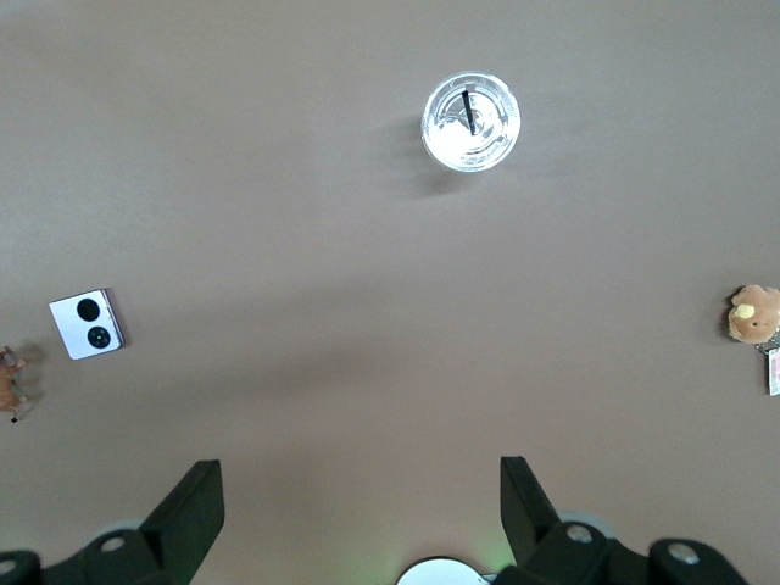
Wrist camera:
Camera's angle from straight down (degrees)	10
